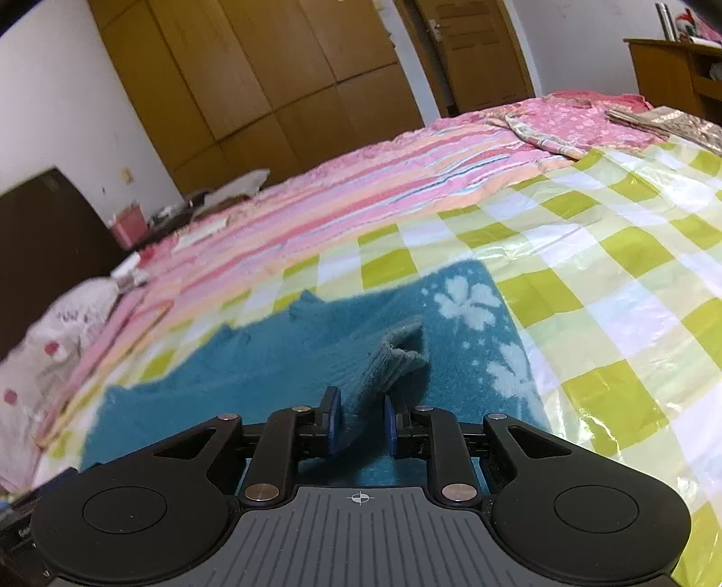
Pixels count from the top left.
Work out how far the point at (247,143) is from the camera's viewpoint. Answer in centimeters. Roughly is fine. 184 cm
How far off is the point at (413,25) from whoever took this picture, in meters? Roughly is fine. 1.80 m
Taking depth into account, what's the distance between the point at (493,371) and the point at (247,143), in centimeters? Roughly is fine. 213 cm
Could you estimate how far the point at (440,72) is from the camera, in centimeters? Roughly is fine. 206 cm
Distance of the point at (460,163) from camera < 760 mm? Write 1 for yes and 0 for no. 1
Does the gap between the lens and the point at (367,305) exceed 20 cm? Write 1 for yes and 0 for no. 1
